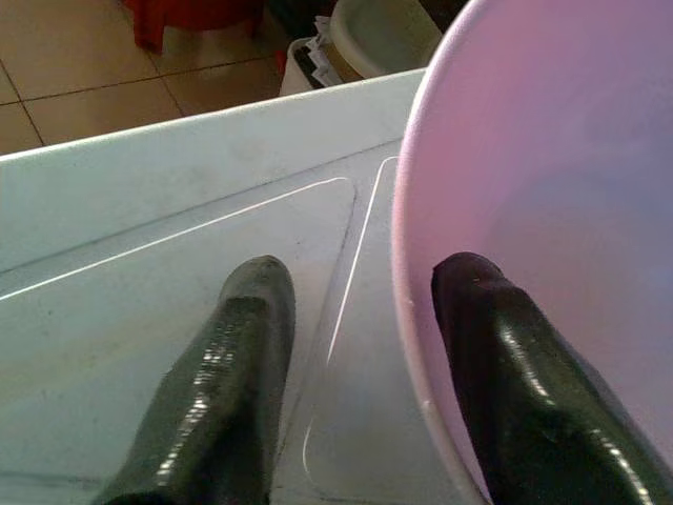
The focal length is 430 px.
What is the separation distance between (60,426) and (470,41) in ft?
0.366

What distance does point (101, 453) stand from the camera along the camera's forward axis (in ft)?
0.272

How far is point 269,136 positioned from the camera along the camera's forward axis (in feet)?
0.414

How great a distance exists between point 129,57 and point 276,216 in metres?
0.998

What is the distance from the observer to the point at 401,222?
0.293 ft

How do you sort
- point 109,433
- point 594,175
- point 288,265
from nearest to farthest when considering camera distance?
point 109,433
point 288,265
point 594,175

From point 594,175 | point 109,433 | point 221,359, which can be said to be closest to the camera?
point 221,359

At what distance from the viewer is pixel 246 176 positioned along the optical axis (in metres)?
0.119

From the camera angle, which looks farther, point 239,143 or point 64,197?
point 239,143

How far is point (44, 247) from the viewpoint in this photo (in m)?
0.092

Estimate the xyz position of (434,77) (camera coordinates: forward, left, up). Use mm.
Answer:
(84, -20, 34)

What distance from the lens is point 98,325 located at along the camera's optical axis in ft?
0.298

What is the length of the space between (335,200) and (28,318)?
82 mm

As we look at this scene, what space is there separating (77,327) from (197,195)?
0.137ft

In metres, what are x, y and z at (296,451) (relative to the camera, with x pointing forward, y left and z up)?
(0.097, 0.009, -0.047)

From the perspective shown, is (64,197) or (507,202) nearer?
(64,197)

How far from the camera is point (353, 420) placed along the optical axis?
0.340 feet

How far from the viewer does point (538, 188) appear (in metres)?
0.134

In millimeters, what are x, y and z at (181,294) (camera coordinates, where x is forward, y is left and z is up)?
(99, 36, -11)

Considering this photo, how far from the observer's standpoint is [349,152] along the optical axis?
0.139 metres

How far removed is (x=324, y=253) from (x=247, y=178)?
0.099 feet

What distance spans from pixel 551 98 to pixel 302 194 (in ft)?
0.248

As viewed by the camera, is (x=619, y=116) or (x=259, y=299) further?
(x=619, y=116)
